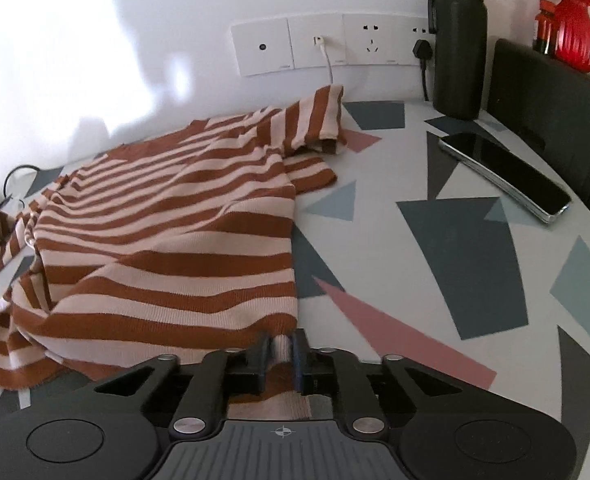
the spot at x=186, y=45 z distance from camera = 38.7 cm.
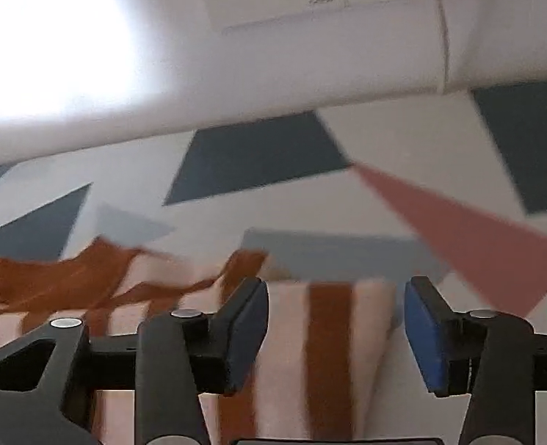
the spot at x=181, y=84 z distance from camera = 35.0 cm.
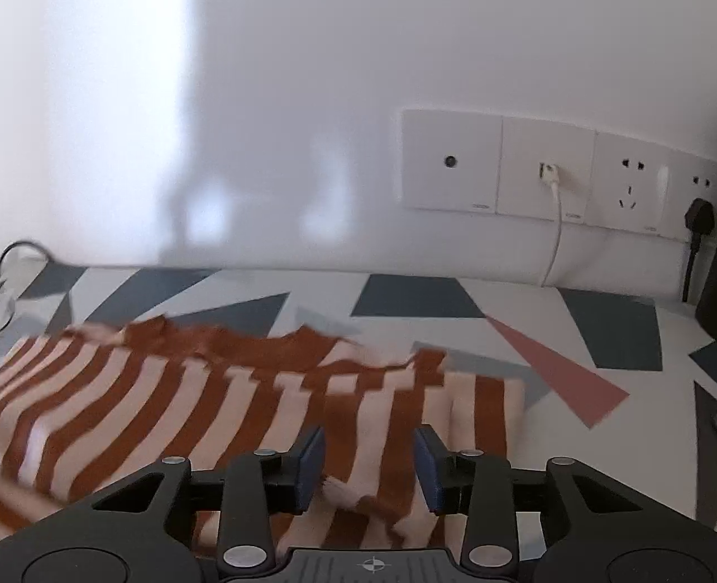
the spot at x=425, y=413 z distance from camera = 20.4 cm.
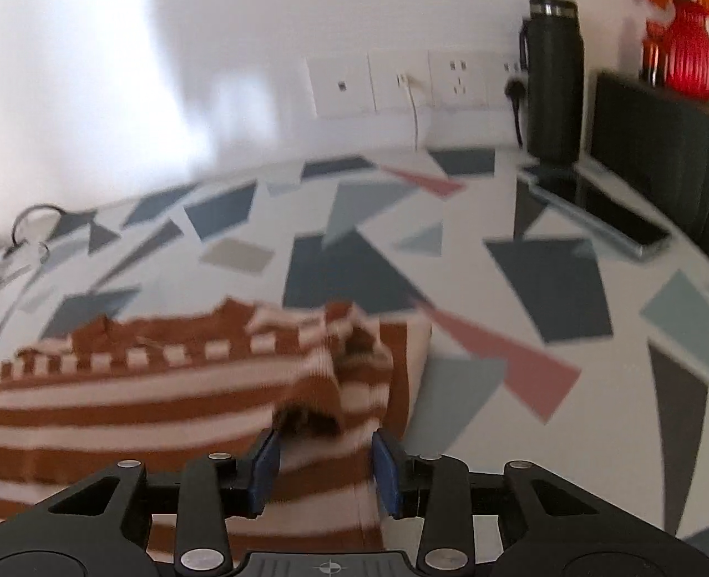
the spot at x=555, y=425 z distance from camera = 21.3 cm.
